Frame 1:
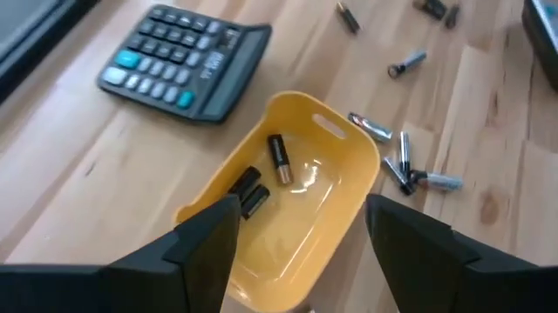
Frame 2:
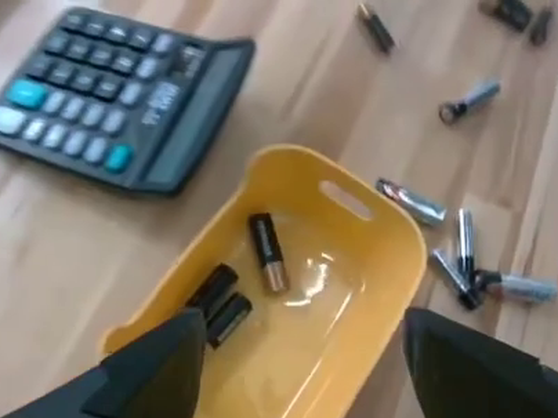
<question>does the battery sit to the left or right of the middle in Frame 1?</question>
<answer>right</answer>
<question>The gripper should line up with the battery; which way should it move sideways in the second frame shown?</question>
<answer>right</answer>
